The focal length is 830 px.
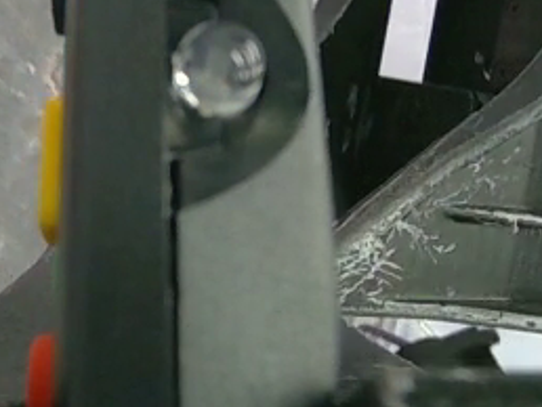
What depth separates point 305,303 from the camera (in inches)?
1.86

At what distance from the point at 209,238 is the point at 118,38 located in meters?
0.01

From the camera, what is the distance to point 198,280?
0.04 meters

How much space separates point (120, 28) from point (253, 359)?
20 millimetres

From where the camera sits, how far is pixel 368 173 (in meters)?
0.28

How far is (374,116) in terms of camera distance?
0.904 feet

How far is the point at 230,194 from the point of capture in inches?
1.87

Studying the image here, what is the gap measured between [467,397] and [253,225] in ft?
0.06

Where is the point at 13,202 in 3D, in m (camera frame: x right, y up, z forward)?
(-0.164, 0.000, 0.515)

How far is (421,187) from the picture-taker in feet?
0.58

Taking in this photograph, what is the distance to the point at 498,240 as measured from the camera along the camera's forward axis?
0.19 meters

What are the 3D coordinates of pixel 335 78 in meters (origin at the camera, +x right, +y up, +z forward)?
(0.020, 0.040, 0.264)

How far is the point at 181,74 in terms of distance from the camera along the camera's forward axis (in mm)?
47

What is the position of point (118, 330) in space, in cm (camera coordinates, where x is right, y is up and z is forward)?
(-0.8, -0.7, 4.4)

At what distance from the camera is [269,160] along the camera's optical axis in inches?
1.92
